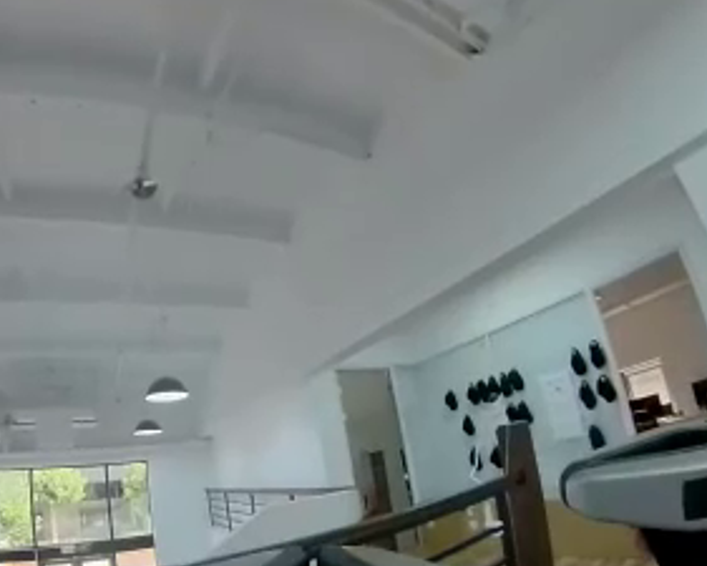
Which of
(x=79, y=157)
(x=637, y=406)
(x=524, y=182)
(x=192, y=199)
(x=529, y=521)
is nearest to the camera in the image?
(x=529, y=521)

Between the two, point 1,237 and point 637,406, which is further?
point 637,406

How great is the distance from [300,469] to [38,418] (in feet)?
15.532

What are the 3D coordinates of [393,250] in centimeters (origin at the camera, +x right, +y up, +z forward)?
(29.9, 24.6, 288.2)

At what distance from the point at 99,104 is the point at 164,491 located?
5866mm

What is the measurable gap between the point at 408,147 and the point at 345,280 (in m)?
1.203

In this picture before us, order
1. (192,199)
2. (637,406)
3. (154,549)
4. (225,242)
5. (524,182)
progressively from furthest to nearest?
(637,406), (154,549), (225,242), (192,199), (524,182)

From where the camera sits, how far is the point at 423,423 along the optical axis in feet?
15.427

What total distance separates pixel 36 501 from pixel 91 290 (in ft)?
13.268

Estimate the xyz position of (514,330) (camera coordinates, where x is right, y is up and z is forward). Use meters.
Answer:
(1.722, -0.465, 3.944)

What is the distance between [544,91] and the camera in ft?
6.370

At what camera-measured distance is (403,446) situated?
441.5 centimetres

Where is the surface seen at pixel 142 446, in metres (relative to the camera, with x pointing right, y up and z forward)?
(-3.579, -2.678, 5.392)

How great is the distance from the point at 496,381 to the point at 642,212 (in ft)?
8.261

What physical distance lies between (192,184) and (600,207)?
3.010m

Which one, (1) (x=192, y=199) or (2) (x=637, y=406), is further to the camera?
(2) (x=637, y=406)

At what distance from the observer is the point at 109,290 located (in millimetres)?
4059

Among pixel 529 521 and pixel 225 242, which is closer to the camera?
pixel 529 521

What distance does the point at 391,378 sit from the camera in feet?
15.685

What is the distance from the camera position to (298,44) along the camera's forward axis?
2256 millimetres

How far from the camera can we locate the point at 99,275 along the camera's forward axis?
3.938 meters

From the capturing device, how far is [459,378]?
441.0 centimetres

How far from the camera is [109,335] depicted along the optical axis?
4.861m
